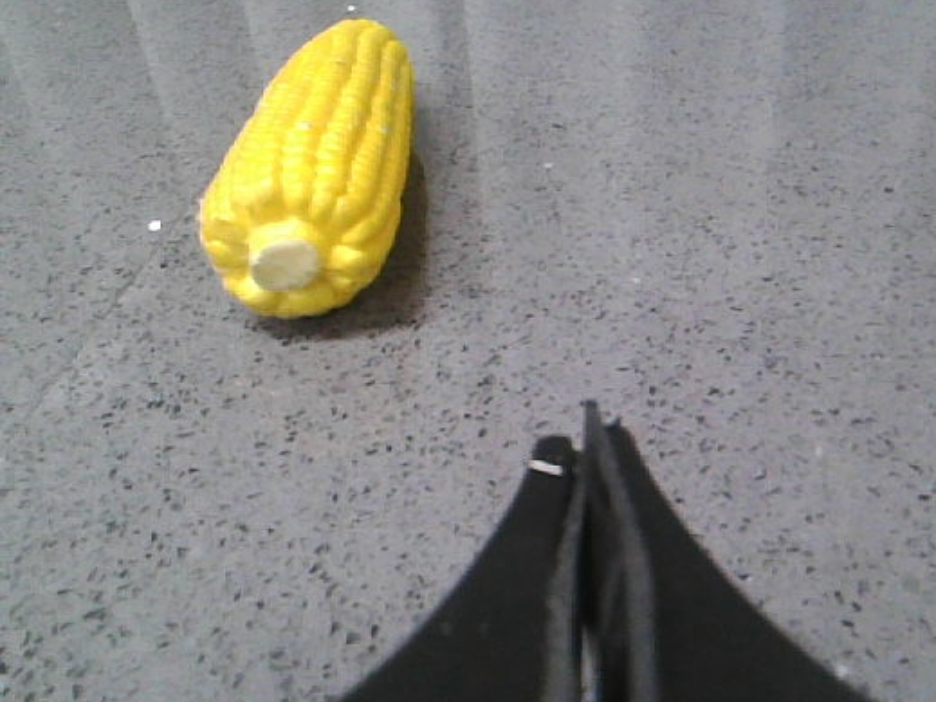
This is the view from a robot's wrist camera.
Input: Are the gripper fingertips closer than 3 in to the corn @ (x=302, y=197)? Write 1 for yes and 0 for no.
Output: 0
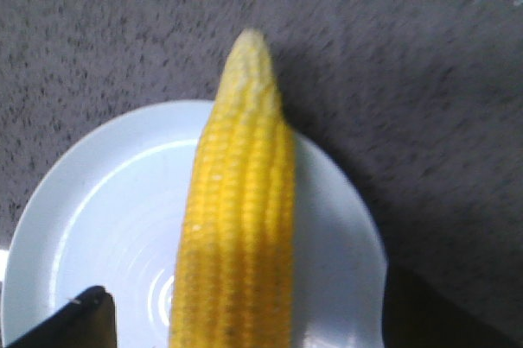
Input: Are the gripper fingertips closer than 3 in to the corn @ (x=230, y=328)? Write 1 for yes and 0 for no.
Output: 1
